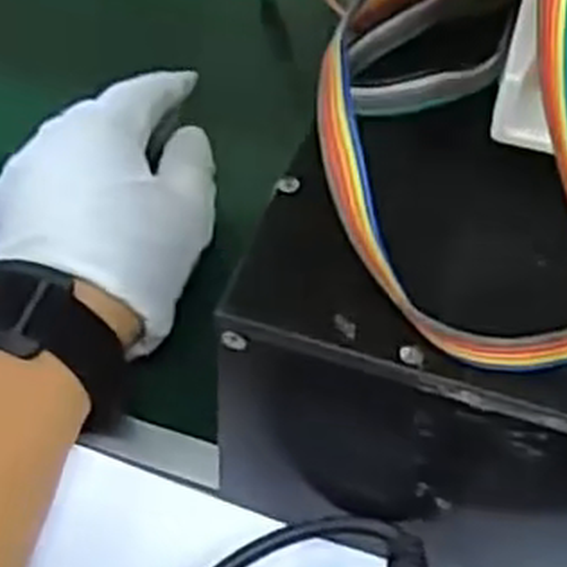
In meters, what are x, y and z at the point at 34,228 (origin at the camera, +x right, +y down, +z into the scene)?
(-0.085, -0.019, 0.351)

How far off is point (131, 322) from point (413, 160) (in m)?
0.105

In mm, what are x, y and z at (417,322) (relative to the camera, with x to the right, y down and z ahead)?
(32, 10, 258)

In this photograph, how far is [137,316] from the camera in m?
0.346

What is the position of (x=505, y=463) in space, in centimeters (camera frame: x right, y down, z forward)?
(6.7, 5.5, 32.5)

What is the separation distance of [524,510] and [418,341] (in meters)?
0.094

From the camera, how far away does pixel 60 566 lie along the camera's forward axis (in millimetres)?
328

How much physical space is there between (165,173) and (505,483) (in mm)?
162

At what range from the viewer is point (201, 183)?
389mm

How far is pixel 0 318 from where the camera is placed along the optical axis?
1.075ft

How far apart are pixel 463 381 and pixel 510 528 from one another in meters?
0.087

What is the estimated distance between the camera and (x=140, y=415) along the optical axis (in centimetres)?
37.1

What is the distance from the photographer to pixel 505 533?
1.060 feet

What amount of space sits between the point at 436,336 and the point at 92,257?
0.132m

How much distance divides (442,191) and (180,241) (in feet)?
0.302

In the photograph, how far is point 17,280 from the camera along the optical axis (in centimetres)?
32.3

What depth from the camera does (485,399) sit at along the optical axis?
10.10 inches

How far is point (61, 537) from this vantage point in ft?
1.086
